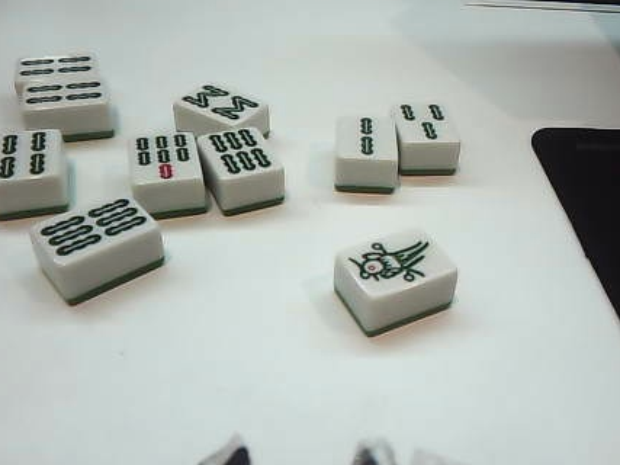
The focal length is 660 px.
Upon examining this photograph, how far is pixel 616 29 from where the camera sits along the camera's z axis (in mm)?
528

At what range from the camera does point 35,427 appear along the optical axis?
0.237m

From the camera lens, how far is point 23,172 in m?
0.315

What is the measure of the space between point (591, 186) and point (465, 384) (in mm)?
160

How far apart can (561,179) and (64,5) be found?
1.304 feet

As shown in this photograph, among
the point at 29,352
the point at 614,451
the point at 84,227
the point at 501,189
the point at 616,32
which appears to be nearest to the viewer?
the point at 614,451

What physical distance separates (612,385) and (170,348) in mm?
172

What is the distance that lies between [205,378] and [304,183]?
5.18 inches

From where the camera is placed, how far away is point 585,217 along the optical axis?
329 millimetres

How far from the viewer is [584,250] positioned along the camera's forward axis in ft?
1.020

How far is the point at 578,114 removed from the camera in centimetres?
41.7

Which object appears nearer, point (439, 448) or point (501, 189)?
point (439, 448)

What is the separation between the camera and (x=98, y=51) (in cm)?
46.5

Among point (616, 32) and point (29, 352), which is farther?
point (616, 32)

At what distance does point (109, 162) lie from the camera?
36.3cm

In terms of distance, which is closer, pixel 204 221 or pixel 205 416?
pixel 205 416

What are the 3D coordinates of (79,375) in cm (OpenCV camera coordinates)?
(-8.4, 5.2, 25.4)

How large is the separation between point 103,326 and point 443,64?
30.8 cm

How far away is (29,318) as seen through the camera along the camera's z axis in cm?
27.5

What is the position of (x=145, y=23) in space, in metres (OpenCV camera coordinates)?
(-0.122, -0.156, 0.503)

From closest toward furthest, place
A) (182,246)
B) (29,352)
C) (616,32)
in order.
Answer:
(29,352)
(182,246)
(616,32)

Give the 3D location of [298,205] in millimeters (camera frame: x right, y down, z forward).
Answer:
(-6, -14, 336)

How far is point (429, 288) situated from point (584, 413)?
0.244 ft
